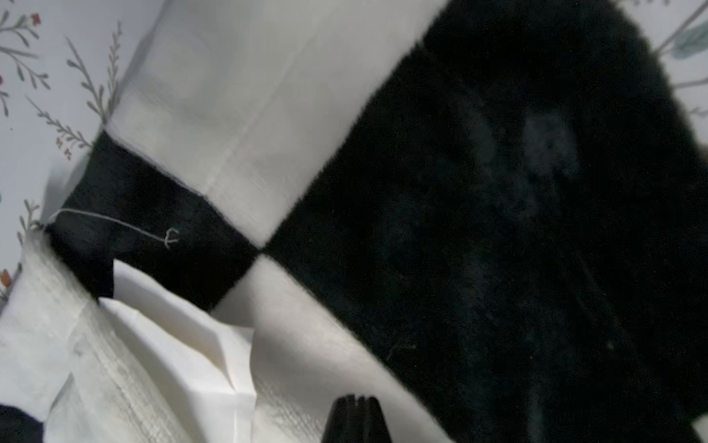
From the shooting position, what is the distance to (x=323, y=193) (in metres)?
0.120

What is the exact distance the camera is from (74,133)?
0.136m

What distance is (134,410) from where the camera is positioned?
0.396 ft

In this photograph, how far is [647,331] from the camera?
0.346ft

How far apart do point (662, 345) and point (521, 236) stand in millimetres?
58

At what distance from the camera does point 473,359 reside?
0.394 feet

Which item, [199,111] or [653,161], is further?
[199,111]

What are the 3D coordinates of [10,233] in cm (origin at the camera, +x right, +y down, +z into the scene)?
(-15.9, 0.6, 15.5)

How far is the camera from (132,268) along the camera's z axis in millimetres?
130

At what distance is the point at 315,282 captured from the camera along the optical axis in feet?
0.416

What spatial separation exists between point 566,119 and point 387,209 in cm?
6.1

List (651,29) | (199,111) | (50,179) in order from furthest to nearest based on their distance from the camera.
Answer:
1. (50,179)
2. (199,111)
3. (651,29)

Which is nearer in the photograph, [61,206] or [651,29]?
[651,29]

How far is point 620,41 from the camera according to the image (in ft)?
0.301

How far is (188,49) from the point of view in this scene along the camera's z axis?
0.390 feet

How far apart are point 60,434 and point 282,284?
0.381 feet

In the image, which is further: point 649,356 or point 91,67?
point 91,67

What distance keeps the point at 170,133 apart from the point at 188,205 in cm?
2.6

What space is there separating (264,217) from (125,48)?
7.6 centimetres

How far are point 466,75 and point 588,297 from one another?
79 millimetres

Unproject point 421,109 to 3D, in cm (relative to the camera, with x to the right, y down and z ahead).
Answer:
(2.2, -3.4, 10.6)

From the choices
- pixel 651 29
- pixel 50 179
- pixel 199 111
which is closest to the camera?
pixel 651 29

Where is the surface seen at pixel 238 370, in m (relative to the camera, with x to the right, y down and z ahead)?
(-0.043, 0.052, 0.122)
